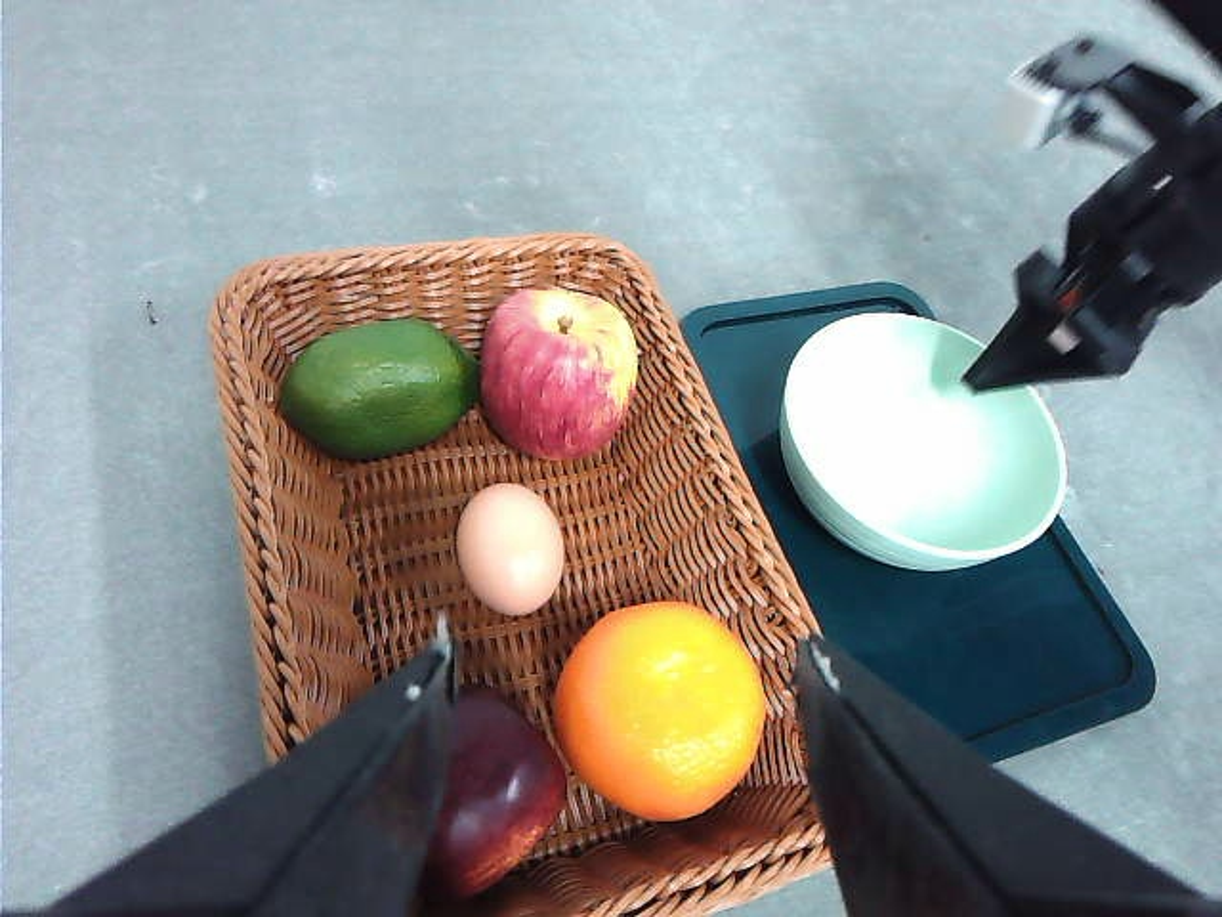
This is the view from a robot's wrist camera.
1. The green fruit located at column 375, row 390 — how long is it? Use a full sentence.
Judging from the image, the green fruit located at column 375, row 390 is about 8.2 cm long.
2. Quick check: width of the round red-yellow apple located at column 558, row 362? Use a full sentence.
The real width of the round red-yellow apple located at column 558, row 362 is roughly 6.7 cm.
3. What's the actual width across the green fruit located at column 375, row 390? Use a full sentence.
The green fruit located at column 375, row 390 measures 5.5 cm across.
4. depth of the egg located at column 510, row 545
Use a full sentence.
The estimated depth of the egg located at column 510, row 545 from the camera is 34.5 cm.
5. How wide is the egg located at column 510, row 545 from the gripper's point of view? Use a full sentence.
From the image, the width of the egg located at column 510, row 545 is estimated at 4.2 cm.
